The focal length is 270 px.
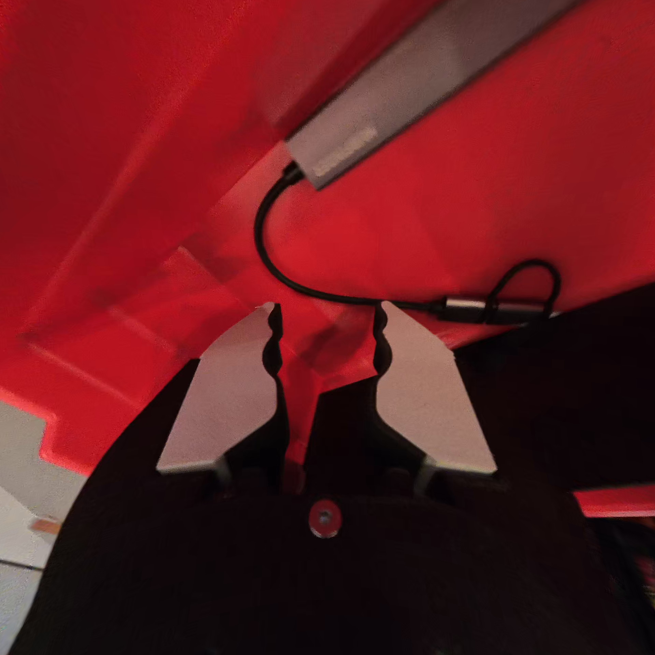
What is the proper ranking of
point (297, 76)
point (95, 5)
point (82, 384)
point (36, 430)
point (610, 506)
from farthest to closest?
point (36, 430)
point (610, 506)
point (82, 384)
point (297, 76)
point (95, 5)

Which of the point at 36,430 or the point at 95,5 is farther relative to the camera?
the point at 36,430

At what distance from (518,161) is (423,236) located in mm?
41

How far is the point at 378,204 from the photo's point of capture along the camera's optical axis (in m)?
0.117

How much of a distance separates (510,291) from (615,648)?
0.413 feet

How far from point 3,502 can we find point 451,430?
17.277 feet

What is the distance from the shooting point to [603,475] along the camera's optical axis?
92mm

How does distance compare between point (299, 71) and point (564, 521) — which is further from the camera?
point (299, 71)

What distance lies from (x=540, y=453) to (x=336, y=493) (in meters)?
0.100

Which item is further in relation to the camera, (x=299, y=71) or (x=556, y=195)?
(x=556, y=195)

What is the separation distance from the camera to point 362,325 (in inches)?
6.42

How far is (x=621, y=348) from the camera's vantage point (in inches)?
4.43

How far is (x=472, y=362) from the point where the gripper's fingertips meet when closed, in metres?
0.086

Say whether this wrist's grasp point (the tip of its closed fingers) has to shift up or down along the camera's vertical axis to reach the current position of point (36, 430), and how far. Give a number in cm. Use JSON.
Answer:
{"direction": "down", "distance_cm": 15.2}

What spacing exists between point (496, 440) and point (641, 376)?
0.086 meters

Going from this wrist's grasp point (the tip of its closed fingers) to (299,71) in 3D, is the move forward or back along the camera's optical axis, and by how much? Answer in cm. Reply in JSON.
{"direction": "back", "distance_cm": 7.0}

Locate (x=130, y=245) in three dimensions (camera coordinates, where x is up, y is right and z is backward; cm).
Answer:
(2.8, -6.7, -9.3)

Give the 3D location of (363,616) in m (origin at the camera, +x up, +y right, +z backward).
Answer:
(-0.041, 0.005, -0.039)

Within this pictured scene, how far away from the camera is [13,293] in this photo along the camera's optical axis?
6.8 centimetres

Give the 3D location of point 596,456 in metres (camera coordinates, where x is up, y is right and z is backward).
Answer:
(-0.045, 0.094, -0.096)

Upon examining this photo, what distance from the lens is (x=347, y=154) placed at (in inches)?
3.75

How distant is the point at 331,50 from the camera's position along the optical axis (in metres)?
0.072

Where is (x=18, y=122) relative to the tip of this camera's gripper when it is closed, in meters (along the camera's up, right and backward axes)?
(0.018, -0.043, 0.104)

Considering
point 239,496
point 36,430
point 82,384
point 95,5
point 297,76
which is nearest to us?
point 95,5

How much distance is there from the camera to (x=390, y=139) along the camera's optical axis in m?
0.098

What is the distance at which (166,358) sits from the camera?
0.413 feet
